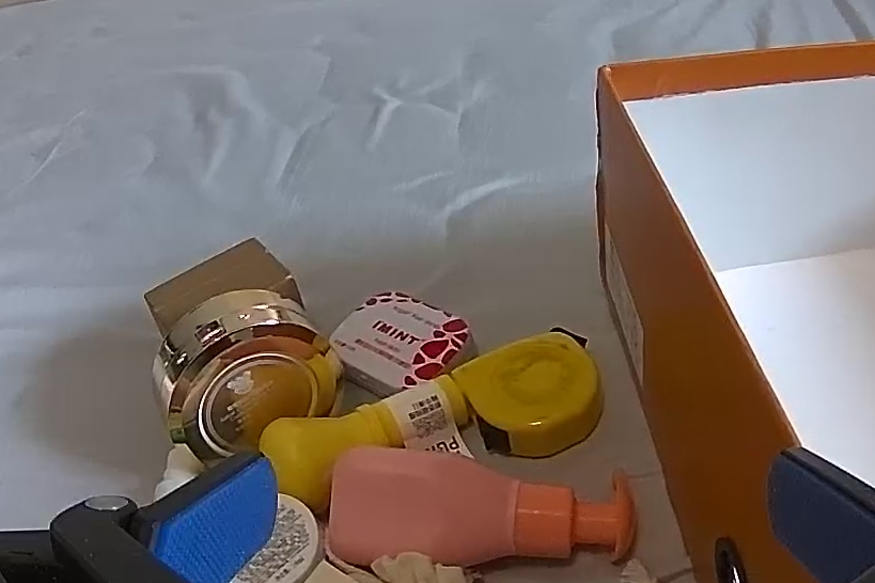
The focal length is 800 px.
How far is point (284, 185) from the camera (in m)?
0.485
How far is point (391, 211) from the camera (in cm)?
45.1
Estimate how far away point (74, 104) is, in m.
0.646
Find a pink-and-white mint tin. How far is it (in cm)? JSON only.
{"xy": [408, 351], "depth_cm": 33.8}
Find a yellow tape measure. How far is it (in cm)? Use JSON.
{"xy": [541, 394], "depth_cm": 30.6}
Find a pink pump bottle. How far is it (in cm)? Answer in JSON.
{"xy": [459, 504], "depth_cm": 25.4}
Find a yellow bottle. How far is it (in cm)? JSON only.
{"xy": [359, 429], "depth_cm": 29.3}
